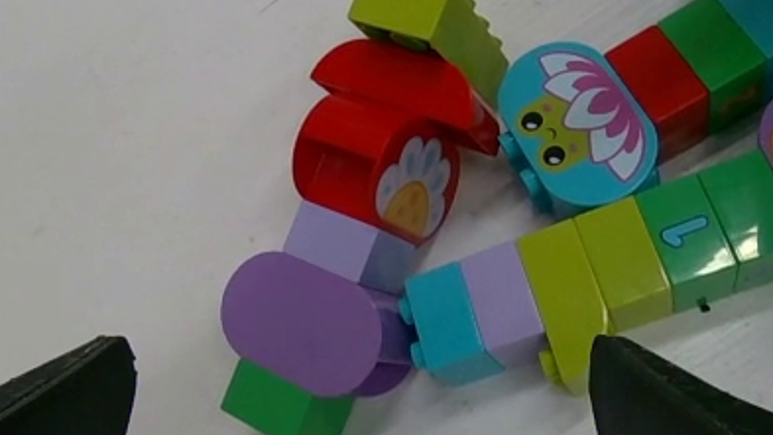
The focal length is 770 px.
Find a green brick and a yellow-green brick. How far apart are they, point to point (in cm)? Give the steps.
Green brick: pixel (758, 219), depth: about 21.8 cm
Yellow-green brick: pixel (612, 233), depth: about 23.1 cm
Gap in the image plane: about 3.8 cm
Depth gap = 23.1 - 21.8 = 1.3 cm
Total distance = sqrt(gap in the image plane^2 + depth gap^2) = sqrt(3.8^2 + 1.3^2) = 4.0 cm
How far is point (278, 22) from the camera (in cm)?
34.5
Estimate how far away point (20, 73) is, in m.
0.395
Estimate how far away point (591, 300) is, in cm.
22.7
